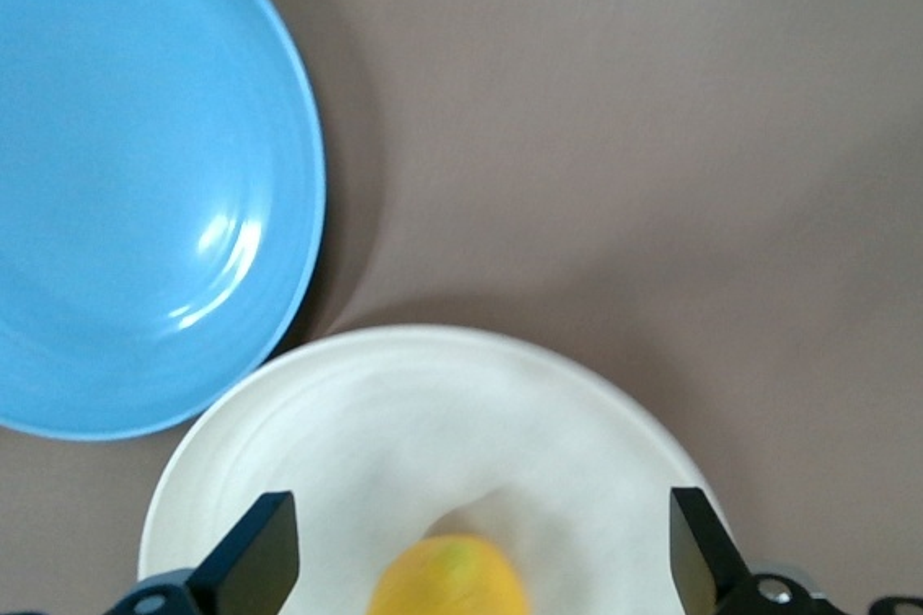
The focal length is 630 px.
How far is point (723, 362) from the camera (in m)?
0.241
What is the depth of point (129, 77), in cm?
23.7
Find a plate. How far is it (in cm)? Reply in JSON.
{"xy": [343, 423], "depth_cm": 24.7}
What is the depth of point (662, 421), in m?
0.246
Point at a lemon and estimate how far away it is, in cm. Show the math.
Position in the image: (446, 602)
Edge pixels: (372, 596), (527, 596)
Apparent size = 527 − 372 = 155 px
Physical size ≈ 5.5 cm
Depth = focal length × physical size / apparent size = 630 × 5.5 / 155 = 22.4 cm
